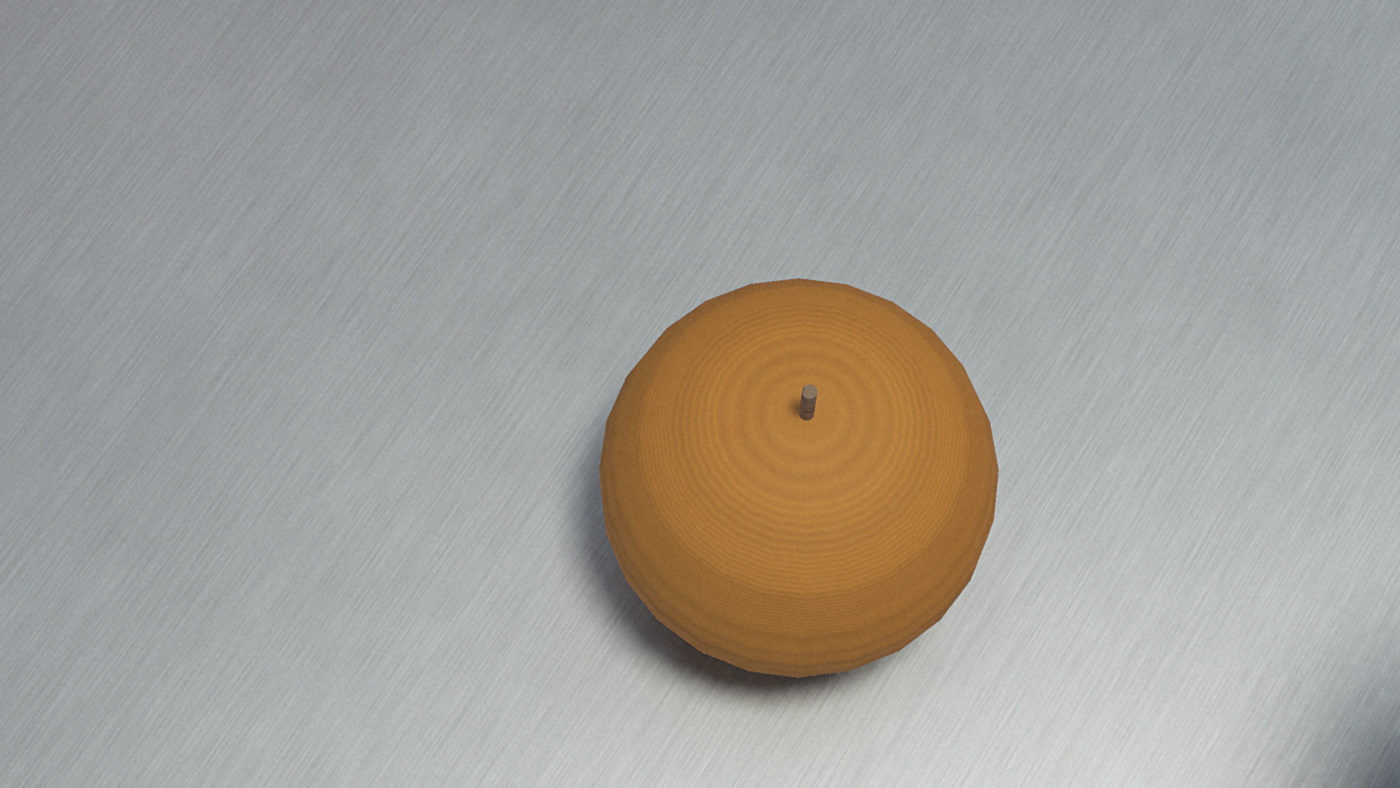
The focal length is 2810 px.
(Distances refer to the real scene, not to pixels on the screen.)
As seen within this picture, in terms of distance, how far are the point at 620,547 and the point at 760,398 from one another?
3.9cm

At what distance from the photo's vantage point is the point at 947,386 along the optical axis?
0.47 metres

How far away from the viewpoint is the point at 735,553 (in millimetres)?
462

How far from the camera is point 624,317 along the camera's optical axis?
53.7 centimetres

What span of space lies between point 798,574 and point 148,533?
0.434ft

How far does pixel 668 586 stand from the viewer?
18.59 inches

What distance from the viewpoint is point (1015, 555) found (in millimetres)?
521

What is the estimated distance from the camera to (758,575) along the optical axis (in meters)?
0.46

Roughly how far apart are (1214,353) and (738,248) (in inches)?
3.67

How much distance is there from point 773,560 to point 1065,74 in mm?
145

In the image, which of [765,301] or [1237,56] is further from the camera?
[1237,56]

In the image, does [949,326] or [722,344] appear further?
[949,326]

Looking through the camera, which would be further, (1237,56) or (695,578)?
(1237,56)

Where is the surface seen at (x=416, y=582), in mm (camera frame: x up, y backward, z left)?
(-35, -518, 52)

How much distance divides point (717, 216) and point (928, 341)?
0.08 m

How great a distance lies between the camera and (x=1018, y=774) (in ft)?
1.66

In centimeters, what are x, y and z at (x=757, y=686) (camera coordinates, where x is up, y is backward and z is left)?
(-5.3, -51.2, -1.0)

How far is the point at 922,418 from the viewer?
0.47 m

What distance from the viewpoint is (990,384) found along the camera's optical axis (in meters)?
0.53

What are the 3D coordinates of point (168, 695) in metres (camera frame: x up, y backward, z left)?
(-0.055, -0.510, 0.096)

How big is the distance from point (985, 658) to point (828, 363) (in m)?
0.08
